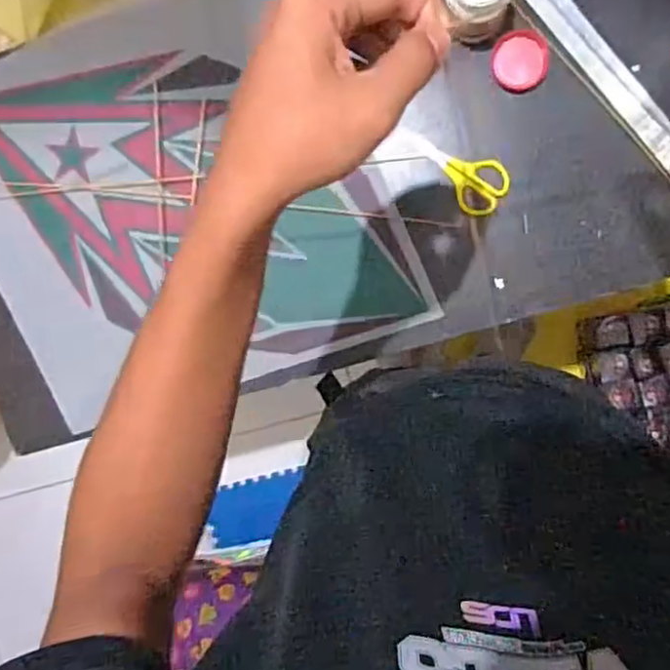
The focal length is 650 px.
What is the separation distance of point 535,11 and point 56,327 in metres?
0.582

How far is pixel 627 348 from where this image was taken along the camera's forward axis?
3.987ft

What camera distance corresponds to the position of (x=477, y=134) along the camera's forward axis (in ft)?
2.078

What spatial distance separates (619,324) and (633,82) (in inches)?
27.32

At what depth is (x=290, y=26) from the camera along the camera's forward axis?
29.4cm

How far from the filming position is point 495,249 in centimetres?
64.2

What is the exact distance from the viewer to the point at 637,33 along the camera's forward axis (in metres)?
0.604

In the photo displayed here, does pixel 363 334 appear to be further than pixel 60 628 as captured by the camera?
Yes

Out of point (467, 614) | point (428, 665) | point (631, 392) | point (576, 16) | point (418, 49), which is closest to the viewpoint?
point (428, 665)

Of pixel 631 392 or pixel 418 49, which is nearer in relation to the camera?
pixel 418 49

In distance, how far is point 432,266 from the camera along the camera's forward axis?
2.141ft

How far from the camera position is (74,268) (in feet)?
2.332

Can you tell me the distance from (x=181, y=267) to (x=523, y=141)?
431 millimetres

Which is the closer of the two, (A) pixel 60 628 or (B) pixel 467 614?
(B) pixel 467 614

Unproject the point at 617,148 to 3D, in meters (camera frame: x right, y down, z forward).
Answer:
(0.273, -0.179, 0.620)

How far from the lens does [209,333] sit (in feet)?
1.083

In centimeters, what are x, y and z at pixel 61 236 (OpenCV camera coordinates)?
(-28.4, -10.2, 70.6)

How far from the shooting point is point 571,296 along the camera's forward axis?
636 mm

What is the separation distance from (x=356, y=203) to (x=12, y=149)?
0.352 meters

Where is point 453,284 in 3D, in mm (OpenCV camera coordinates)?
(119, -51, 650)

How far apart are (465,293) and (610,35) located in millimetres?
274

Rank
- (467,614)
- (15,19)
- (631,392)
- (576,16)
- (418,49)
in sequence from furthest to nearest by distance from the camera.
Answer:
(15,19)
(631,392)
(576,16)
(418,49)
(467,614)

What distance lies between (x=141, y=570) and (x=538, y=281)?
45.9 centimetres
